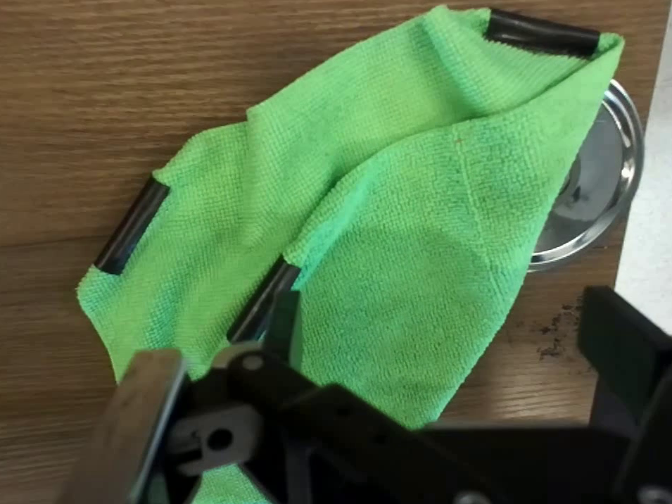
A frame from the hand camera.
**Question:** Which is farther from the spot the photo was taken from, pixel (343, 452) or pixel (68, 317)?
**Answer:** pixel (68, 317)

**Question:** Which is farther from the spot the photo was taken from, pixel (204, 127) or pixel (557, 128)?
**Answer:** pixel (204, 127)

**Question:** Estimate the true distance between pixel (200, 141) and pixel (343, 452).
**Answer:** 17.2 cm

**Question:** Pixel (200, 141) is how far from the camera?
**Answer:** 22.3 cm

**Question:** i need the depth for pixel (248, 138)
**Answer:** 21.7 cm

**Question:** Straight-line distance, pixel (204, 127) to pixel (248, 138)?
**Answer:** 2.6 cm

